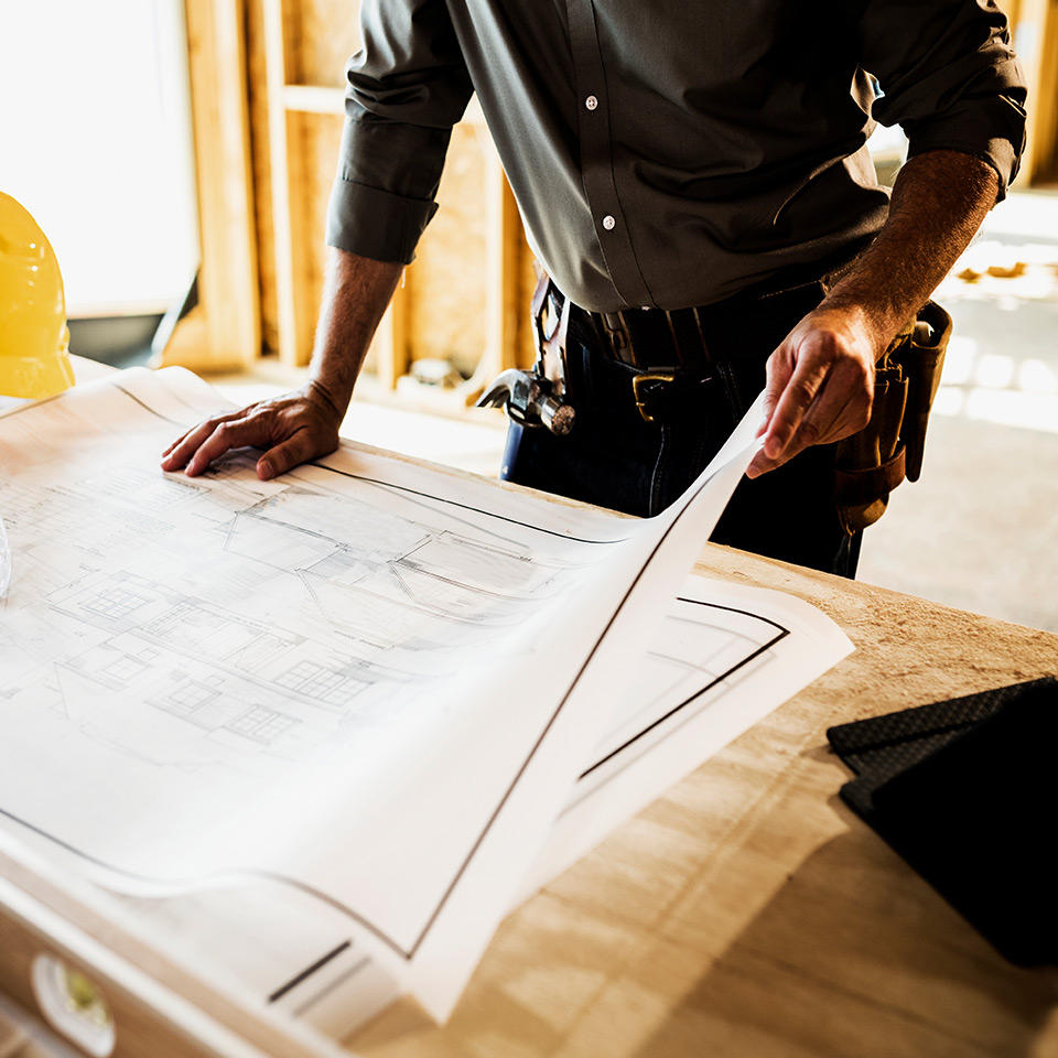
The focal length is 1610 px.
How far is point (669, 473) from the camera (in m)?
2.039
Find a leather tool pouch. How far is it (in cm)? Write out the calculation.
Pixel: (893, 422)
Opposite edges: (851, 532), (939, 305)
Size in the image = sqrt((939 - 851)^2 + (532 - 305)^2) = 243 px
Real size: about 29.0 cm
Depth = focal length * real size / size in the image = 1610 * 29.0 / 243 = 192.1 cm
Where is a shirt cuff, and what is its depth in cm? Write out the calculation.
Pixel: (976, 136)
Opposite edges: (907, 130), (1024, 140)
Size in the image = sqrt((1024 - 907)^2 + (140 - 130)^2) = 117 px
Real size: about 12.7 cm
Depth = focal length * real size / size in the image = 1610 * 12.7 / 117 = 174.8 cm
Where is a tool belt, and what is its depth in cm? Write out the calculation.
Pixel: (720, 386)
Opposite edges: (538, 346), (928, 412)
Size in the image = sqrt((928 - 538)^2 + (412 - 346)^2) = 396 px
Real size: about 48.7 cm
Depth = focal length * real size / size in the image = 1610 * 48.7 / 396 = 198.0 cm
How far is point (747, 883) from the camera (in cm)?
125.3
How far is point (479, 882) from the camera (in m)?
1.199
